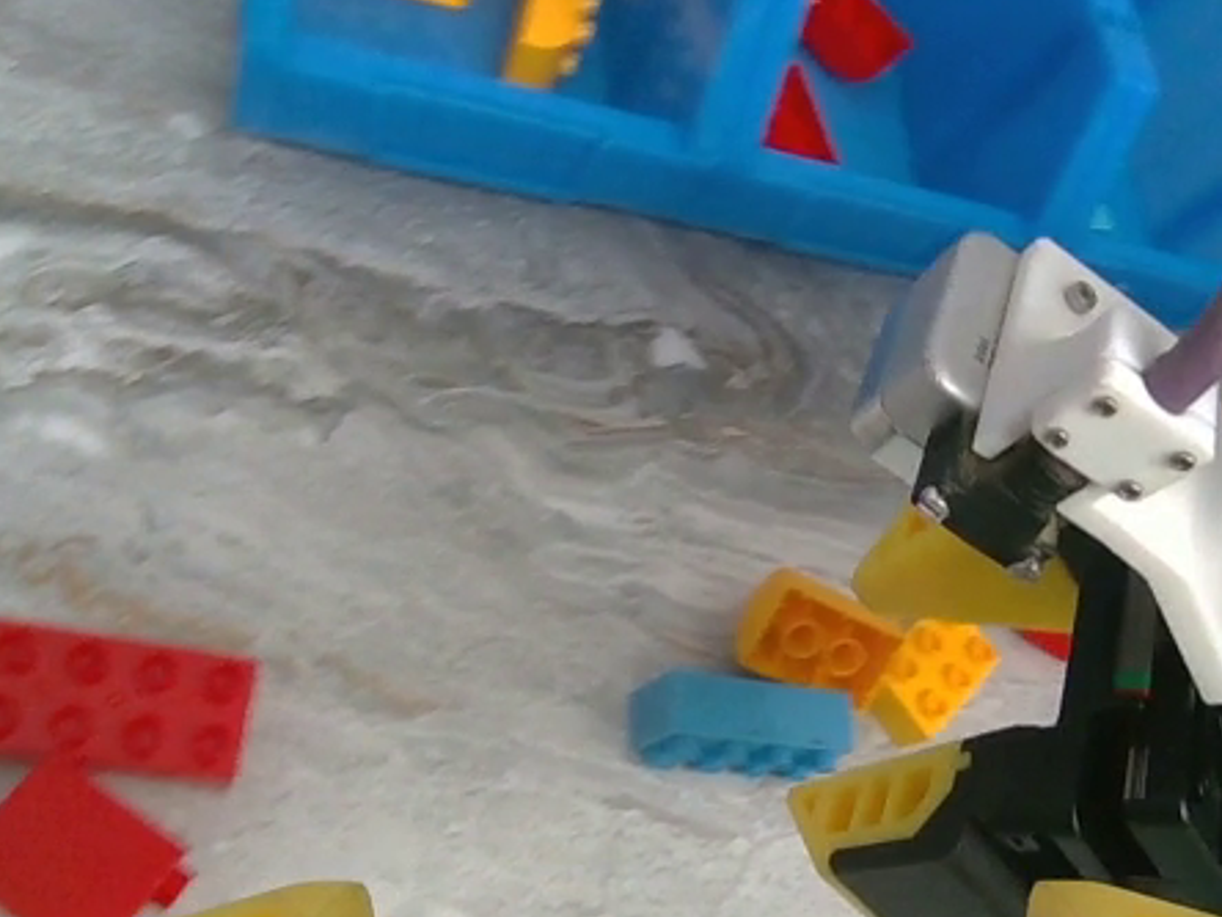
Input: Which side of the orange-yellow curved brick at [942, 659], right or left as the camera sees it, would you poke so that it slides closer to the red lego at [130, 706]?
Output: Right.
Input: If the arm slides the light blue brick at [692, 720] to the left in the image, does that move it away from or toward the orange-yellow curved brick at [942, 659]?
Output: Away from.
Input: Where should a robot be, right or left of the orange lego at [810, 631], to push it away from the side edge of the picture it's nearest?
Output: Right.
